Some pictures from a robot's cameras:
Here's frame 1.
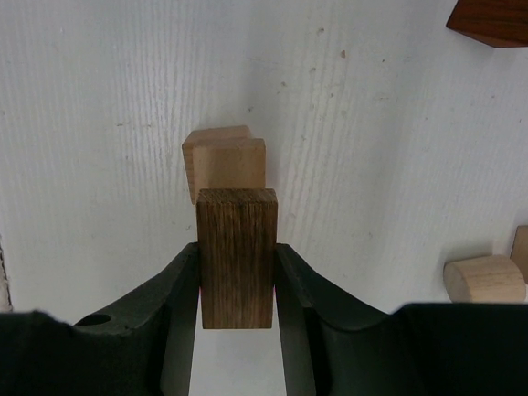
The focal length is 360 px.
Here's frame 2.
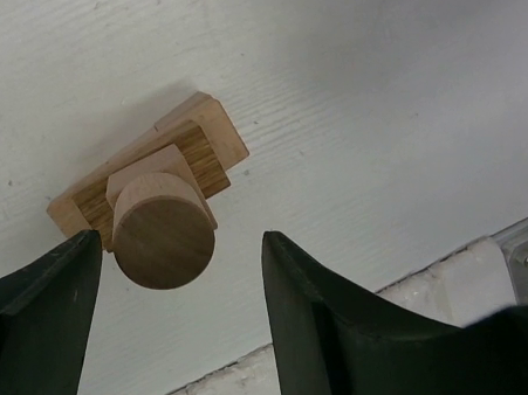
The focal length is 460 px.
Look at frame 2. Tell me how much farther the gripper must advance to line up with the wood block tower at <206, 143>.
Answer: Approximately 5.8 centimetres.
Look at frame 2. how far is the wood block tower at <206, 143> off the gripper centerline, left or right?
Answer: 1.1 centimetres to the right.
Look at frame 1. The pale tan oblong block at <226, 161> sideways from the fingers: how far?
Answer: 0.5 centimetres to the left.
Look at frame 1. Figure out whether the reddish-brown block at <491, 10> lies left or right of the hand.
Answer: Right.
